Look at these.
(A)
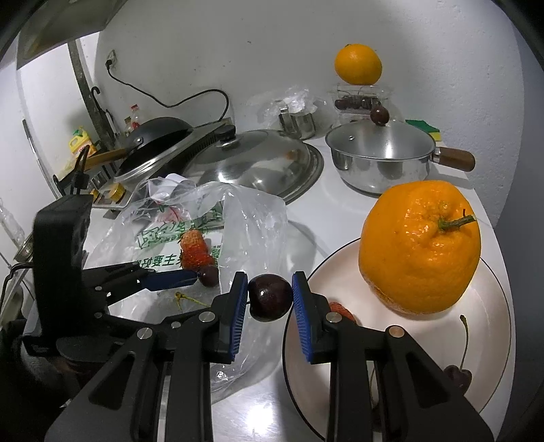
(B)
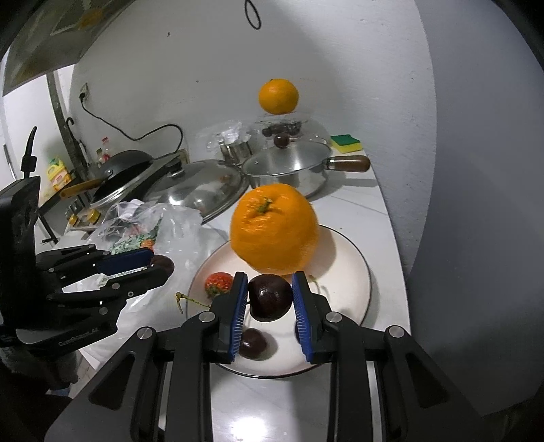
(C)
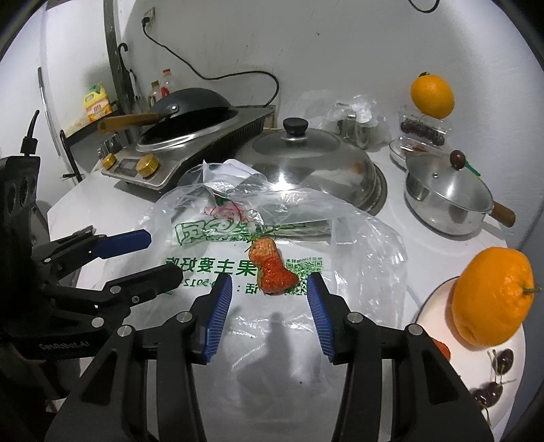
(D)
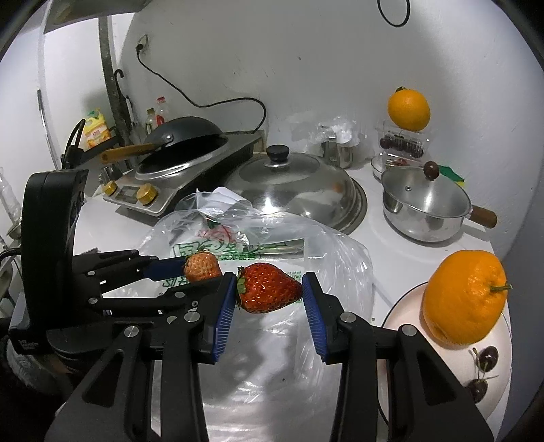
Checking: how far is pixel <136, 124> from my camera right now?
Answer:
885mm
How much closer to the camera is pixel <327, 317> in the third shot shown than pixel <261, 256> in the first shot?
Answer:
83mm
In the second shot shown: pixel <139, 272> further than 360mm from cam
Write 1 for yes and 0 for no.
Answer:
0
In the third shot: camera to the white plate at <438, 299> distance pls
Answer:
146mm
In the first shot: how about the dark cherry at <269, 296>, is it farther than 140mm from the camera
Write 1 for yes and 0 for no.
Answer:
0
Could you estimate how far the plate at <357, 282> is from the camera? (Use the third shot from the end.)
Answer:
181mm
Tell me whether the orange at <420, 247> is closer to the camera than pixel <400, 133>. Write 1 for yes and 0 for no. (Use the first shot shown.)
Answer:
1
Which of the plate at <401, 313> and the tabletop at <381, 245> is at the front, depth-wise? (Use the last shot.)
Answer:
The plate
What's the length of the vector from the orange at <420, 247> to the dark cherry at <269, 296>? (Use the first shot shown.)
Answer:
84mm
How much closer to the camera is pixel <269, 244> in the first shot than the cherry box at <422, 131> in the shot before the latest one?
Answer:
147mm
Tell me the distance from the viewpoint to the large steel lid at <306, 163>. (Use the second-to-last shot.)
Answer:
290mm
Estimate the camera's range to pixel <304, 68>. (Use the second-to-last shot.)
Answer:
458mm
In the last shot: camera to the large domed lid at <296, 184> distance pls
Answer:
331mm
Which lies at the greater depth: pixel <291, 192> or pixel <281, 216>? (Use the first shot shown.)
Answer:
Pixel <291, 192>
